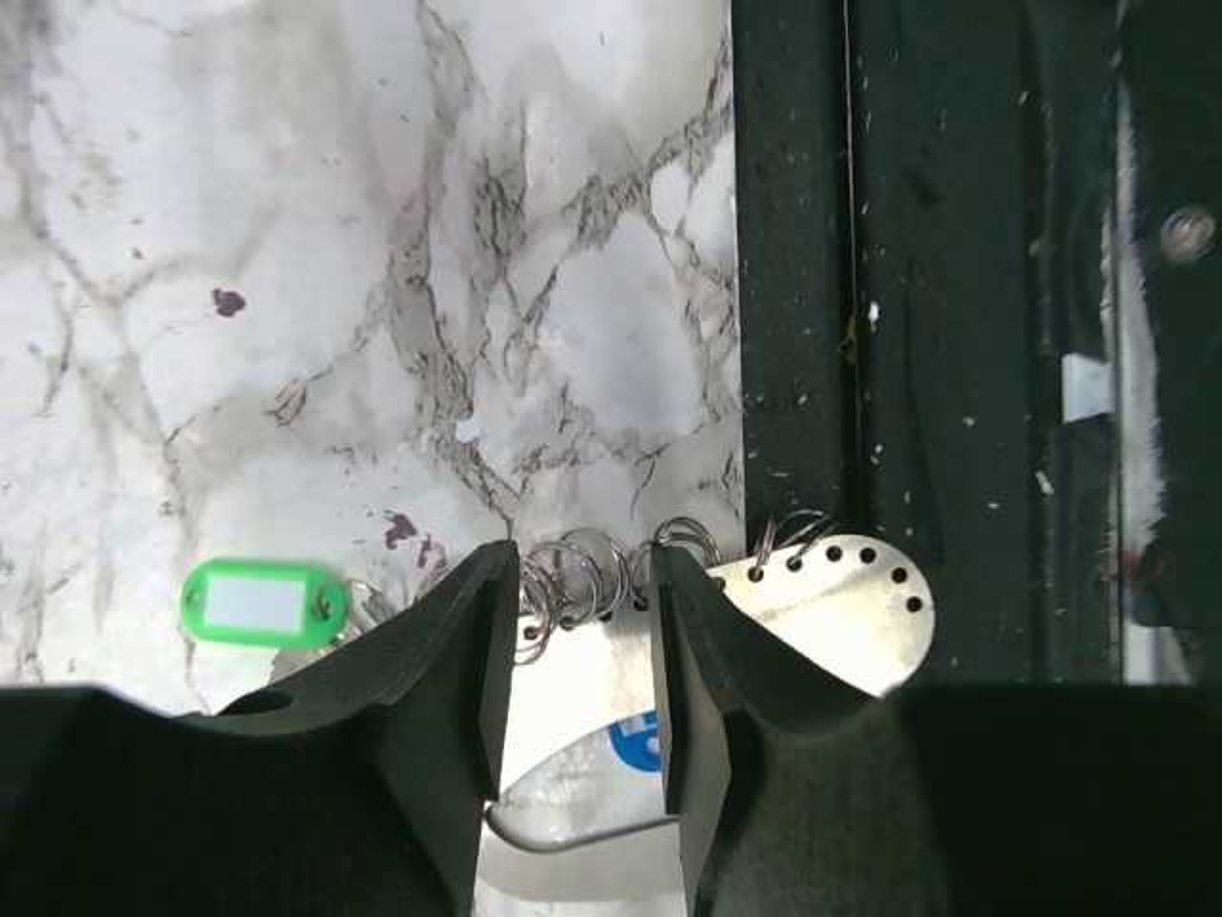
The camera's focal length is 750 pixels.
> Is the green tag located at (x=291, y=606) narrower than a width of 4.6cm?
Yes
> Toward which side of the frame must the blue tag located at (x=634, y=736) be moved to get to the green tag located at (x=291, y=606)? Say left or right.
left
